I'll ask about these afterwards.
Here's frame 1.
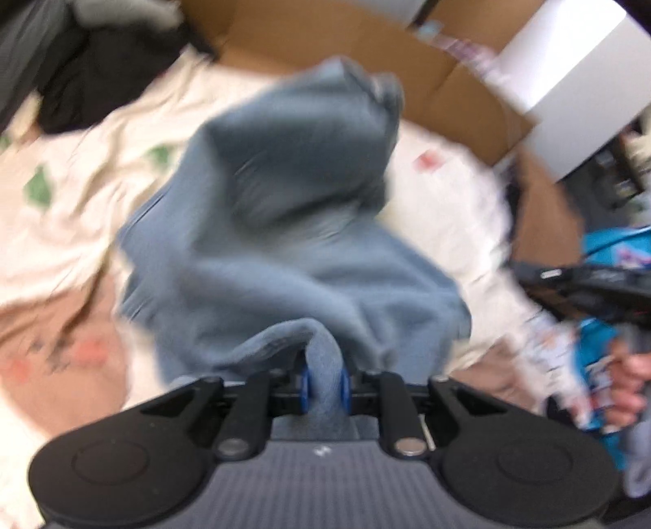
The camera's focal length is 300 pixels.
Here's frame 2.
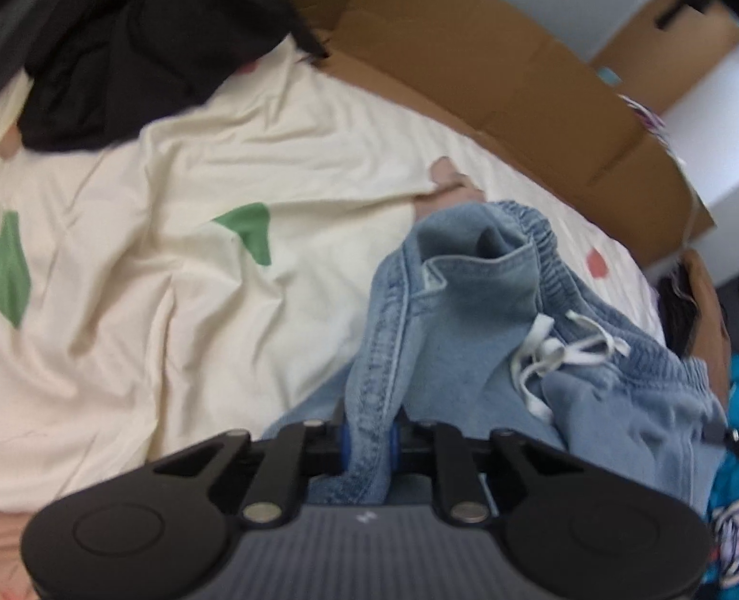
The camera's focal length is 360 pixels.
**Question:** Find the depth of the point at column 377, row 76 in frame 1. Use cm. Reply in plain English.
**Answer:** About 55.4 cm.

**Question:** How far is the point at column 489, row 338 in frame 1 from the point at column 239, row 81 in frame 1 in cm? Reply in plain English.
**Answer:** About 71.6 cm apart.

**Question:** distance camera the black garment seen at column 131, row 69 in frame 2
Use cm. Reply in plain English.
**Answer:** Looks like 19.1 cm.

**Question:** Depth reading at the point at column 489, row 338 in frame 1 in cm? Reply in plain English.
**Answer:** It's about 45.7 cm away.

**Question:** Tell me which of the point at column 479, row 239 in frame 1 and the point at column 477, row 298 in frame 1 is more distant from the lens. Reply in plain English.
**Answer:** The point at column 479, row 239 in frame 1 is further away.

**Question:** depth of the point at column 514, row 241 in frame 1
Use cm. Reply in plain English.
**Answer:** It's about 53.8 cm away.

